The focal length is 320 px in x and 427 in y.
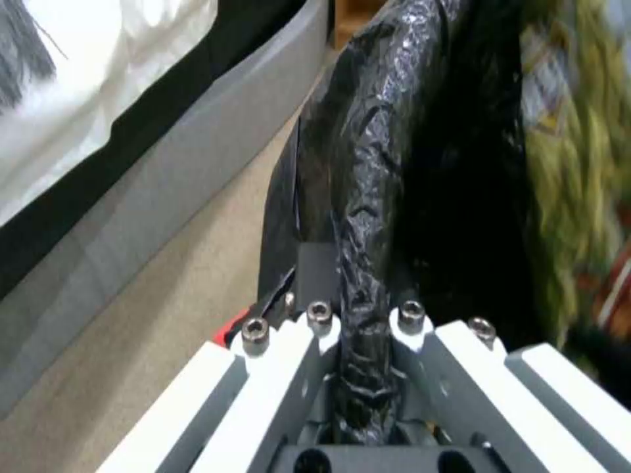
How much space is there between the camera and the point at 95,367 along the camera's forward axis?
1.753 ft

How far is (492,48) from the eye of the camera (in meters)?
0.14

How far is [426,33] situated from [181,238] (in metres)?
0.69

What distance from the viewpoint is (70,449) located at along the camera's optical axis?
1.521ft

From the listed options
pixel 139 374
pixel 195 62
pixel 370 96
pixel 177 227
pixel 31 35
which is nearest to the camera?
pixel 370 96

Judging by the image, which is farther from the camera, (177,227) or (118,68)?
(177,227)

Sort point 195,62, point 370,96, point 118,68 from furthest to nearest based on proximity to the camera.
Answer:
1. point 195,62
2. point 118,68
3. point 370,96

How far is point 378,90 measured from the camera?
0.10m

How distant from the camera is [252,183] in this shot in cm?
81.8

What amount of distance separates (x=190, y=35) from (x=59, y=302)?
15.46 inches

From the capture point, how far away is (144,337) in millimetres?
571

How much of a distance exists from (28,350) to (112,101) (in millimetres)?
317

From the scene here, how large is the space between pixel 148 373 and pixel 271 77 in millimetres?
604

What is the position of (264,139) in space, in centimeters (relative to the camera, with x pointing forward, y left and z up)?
(88.8, 13.9, 20.1)

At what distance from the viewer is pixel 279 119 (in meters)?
0.92

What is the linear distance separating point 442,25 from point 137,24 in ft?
1.54

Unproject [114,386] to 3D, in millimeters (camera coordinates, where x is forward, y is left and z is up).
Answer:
(518, 326, -184)

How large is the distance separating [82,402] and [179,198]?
1.070ft

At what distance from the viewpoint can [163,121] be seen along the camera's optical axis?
0.59 metres

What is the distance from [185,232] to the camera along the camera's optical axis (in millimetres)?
719

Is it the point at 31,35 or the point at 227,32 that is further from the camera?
the point at 227,32

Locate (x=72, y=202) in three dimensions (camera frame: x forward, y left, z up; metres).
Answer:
(0.452, 0.344, 0.036)

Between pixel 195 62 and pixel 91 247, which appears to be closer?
pixel 91 247
